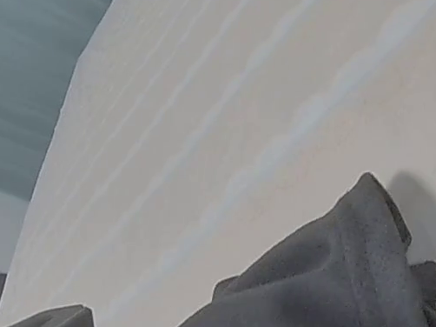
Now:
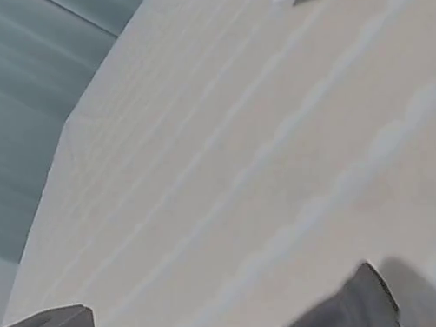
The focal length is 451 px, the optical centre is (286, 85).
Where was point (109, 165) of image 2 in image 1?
[113, 93]
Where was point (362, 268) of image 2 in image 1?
[365, 183]
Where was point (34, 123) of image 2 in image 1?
[50, 63]
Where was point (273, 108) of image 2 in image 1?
[271, 8]
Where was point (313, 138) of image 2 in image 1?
[313, 33]
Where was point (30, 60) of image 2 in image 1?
out of view
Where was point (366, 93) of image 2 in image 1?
out of view
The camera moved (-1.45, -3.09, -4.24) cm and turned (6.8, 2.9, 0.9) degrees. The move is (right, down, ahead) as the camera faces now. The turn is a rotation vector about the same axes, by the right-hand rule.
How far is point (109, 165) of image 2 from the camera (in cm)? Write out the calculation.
Same point in image 1: (113, 93)
Lens distortion: too large to triangulate
Depth by eye ≈ 65.8 cm
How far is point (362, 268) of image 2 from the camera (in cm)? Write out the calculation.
Same point in image 1: (365, 183)
Lens distortion: too large to triangulate
Depth by eye ≈ 17.4 cm
